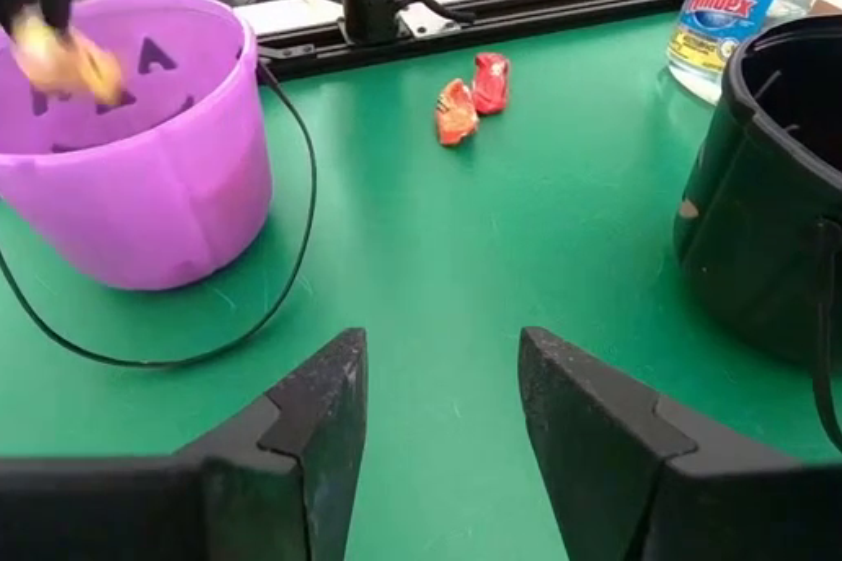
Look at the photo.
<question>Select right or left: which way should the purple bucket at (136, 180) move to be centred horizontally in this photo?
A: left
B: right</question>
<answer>B</answer>
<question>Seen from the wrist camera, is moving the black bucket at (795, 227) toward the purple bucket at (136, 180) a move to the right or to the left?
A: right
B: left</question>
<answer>B</answer>
